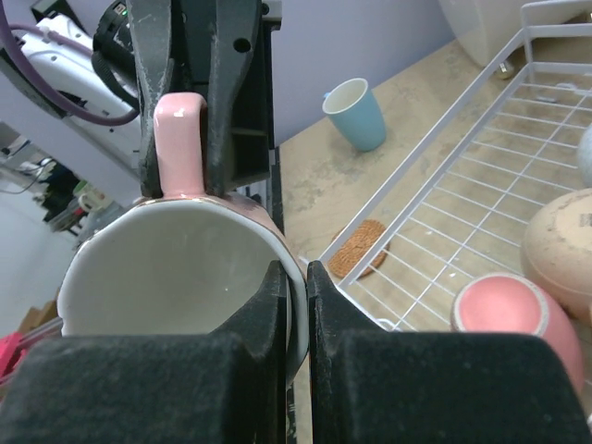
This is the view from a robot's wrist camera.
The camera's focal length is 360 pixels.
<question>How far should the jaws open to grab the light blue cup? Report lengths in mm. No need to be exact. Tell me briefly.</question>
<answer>Roughly 76 millimeters.</answer>
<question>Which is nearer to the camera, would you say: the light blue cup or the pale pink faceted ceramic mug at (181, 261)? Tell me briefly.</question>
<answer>The closer one is the pale pink faceted ceramic mug.</answer>
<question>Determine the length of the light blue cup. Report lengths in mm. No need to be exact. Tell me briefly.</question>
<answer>Approximately 125 millimeters.</answer>
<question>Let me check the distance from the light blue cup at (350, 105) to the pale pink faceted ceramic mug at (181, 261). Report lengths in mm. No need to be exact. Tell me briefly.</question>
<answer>Roughly 479 millimeters.</answer>
